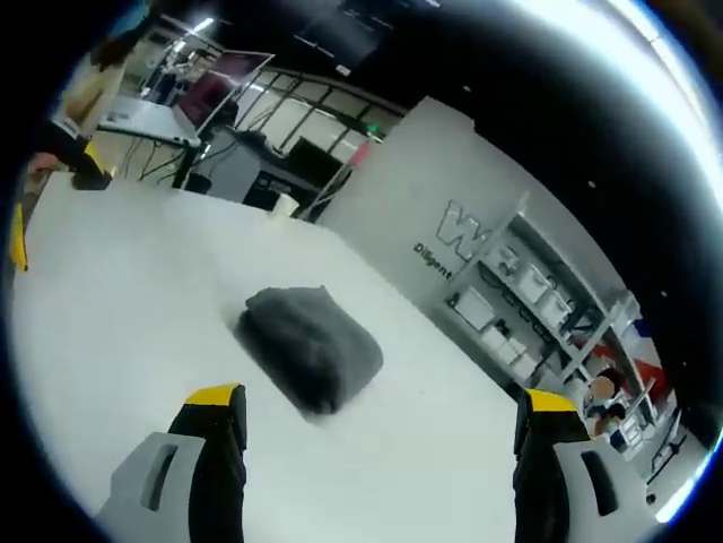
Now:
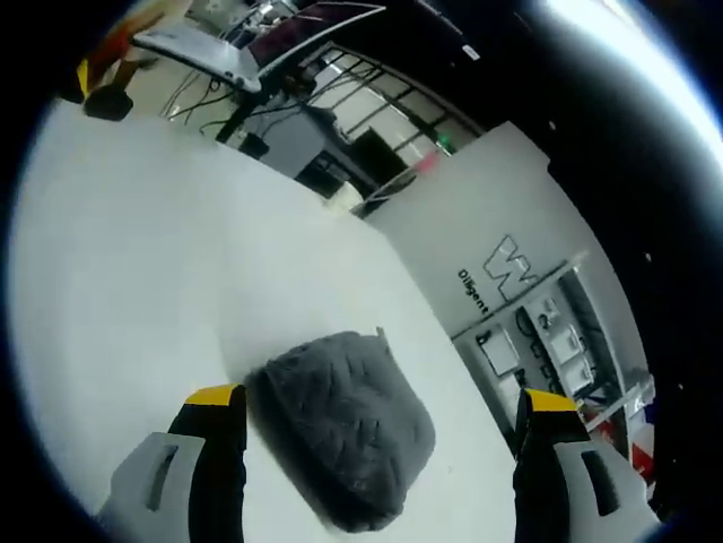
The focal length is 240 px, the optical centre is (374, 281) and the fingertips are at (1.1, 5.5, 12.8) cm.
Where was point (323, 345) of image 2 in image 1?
[280, 290]
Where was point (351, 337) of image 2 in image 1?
[301, 289]
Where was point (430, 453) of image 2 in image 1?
[380, 365]
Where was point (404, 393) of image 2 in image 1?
[345, 319]
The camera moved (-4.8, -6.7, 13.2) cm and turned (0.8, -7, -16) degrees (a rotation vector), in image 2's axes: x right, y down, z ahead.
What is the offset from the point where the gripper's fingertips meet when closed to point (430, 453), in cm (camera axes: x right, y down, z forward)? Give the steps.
In image 1: (380, 365)
Lens distortion: too large to triangulate
Depth by eye ≈ 22.8 cm
Right of the camera ≈ 6.7 cm
Down from the camera ≈ 20.5 cm
Offset = (right, down, depth) - fingertips = (6.7, 20.5, 22.8) - (1.1, 5.5, 12.8) = (5.6, 15.0, 10.0) cm
If I closed now, would that point be between the fingertips? no
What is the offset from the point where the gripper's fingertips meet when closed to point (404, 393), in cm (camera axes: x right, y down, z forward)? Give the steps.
In image 1: (345, 319)
Lens distortion: too large to triangulate
Depth by eye ≈ 24.2 cm
Right of the camera ≈ 3.3 cm
Down from the camera ≈ 12.2 cm
Offset = (right, down, depth) - fingertips = (3.3, 12.2, 24.2) - (1.1, 5.5, 12.8) = (2.2, 6.7, 11.4) cm
If I closed now, would that point be between the fingertips? no
